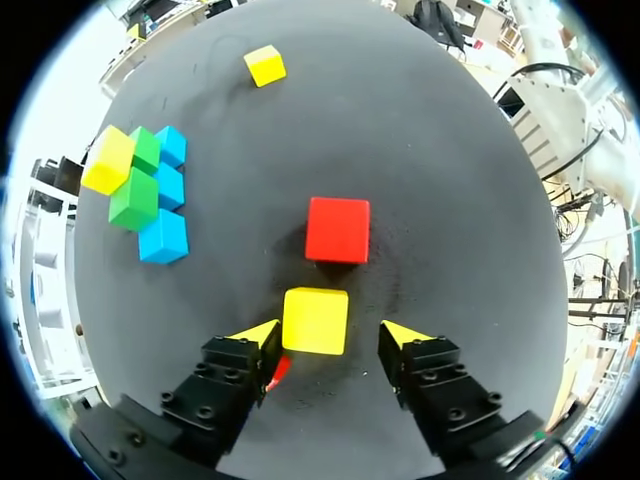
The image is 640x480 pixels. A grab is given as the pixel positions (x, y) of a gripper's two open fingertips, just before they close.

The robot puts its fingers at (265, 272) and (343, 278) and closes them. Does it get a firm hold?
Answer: No

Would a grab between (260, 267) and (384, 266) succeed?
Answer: No

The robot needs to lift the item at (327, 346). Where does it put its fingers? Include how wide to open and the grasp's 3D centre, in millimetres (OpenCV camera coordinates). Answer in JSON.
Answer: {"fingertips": [[274, 308], [363, 318]], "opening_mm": 53, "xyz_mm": [-6, 40, 117]}

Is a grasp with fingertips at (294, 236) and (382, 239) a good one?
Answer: Yes

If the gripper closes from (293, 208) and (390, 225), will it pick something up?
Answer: Yes

